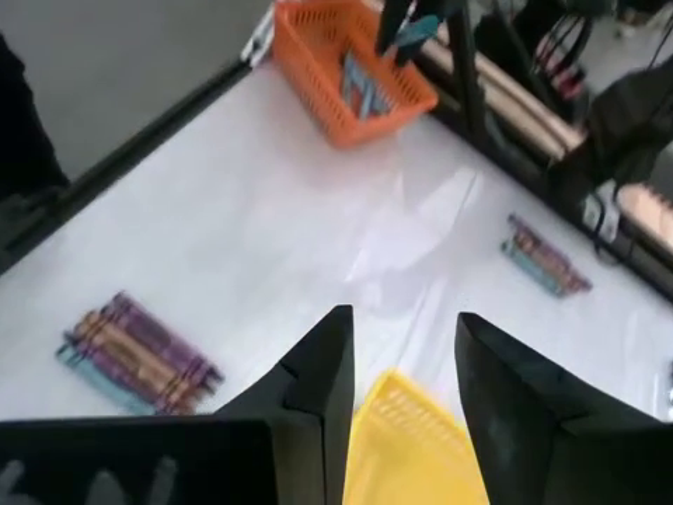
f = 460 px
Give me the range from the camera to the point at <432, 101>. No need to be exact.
44 centimetres
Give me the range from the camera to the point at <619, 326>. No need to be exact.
50 centimetres
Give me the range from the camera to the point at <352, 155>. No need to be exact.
47 centimetres
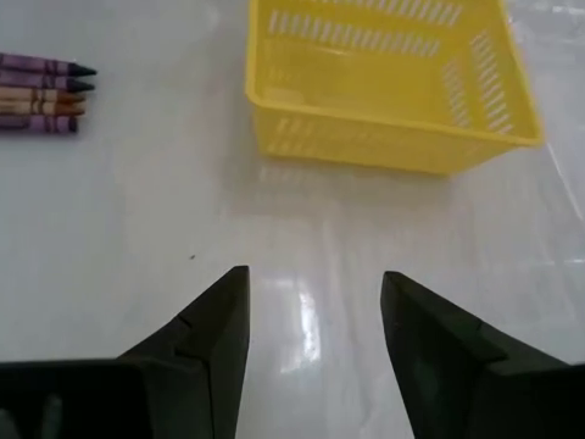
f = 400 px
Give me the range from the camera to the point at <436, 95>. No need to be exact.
28 centimetres
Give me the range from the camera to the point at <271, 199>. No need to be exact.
22 centimetres
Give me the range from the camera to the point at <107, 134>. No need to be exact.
21 centimetres
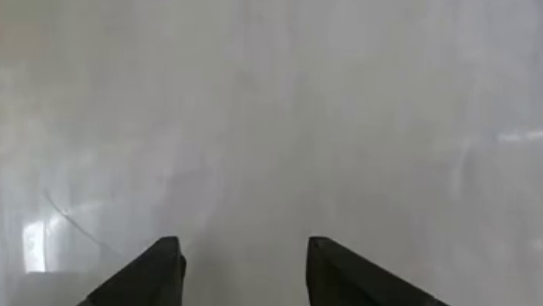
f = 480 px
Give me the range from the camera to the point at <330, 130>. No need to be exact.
14 centimetres
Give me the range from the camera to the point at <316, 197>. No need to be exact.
14 centimetres
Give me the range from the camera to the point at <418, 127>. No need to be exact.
14 centimetres
